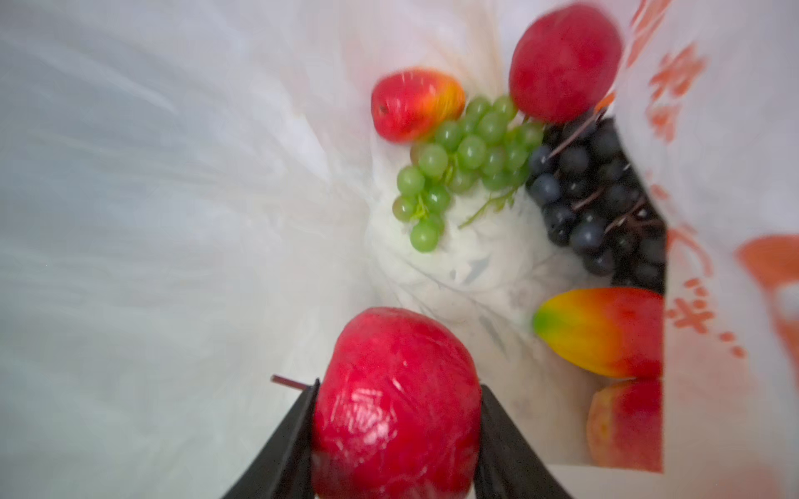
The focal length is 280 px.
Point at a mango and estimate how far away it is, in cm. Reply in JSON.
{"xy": [414, 106], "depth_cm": 17.6}
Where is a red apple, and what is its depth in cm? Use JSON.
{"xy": [395, 432], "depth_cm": 6.3}
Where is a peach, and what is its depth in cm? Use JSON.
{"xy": [627, 428], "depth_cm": 13.6}
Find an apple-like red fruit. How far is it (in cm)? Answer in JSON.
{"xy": [564, 60], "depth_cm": 14.8}
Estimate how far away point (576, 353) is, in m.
0.15
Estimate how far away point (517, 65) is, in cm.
16.6
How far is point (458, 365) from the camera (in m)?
0.08
